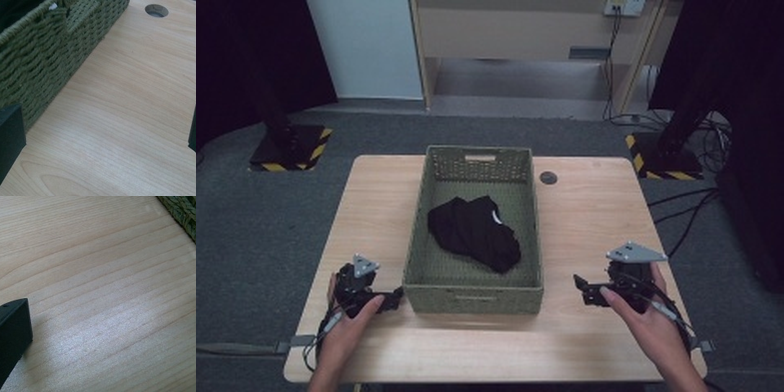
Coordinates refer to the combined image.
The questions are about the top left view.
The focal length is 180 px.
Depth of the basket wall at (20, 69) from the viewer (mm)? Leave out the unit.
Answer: 159
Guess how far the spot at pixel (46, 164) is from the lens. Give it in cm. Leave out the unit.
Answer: 20
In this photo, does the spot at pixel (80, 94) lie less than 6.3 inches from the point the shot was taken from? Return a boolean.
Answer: False
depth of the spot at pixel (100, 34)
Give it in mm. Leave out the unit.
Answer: 298
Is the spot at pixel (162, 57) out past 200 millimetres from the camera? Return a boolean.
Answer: True
